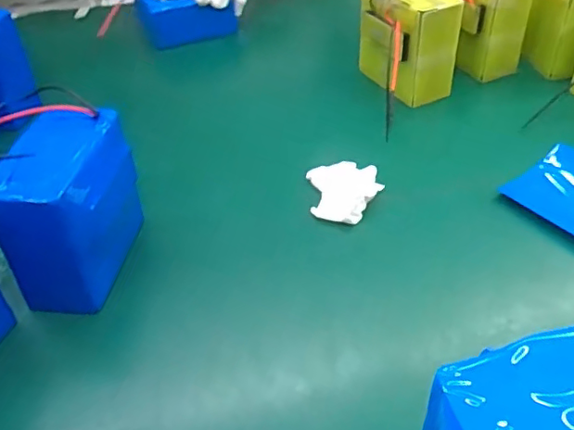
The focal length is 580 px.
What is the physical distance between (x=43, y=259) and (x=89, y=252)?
0.039 meters

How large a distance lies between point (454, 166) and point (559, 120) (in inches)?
7.03

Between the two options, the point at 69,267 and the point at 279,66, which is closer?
the point at 69,267

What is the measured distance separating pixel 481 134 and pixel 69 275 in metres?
0.536

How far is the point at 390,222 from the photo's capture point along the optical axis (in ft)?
2.146

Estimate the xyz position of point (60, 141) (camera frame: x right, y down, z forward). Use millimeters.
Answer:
(-202, -67, 522)

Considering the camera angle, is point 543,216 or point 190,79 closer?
point 543,216

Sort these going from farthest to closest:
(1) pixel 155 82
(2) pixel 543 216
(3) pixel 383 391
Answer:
1. (1) pixel 155 82
2. (2) pixel 543 216
3. (3) pixel 383 391

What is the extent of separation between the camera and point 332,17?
1.153 m

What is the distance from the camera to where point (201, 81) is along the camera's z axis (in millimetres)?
1001

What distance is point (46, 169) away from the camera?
0.499 metres

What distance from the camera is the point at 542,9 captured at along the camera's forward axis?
810mm

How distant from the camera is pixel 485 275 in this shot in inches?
24.46

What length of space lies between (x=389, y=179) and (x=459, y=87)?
0.249m

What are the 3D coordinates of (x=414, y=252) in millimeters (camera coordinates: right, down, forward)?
(141, 41, 634)

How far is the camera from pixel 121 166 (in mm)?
555

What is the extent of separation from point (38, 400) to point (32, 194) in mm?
173

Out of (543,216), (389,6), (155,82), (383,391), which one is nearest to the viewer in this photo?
(383,391)

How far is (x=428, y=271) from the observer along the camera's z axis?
62.4 centimetres

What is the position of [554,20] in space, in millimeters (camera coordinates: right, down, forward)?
(385, -280, 800)

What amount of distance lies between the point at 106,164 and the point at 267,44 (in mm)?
593

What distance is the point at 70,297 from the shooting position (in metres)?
0.542

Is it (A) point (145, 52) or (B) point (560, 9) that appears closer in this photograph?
(B) point (560, 9)
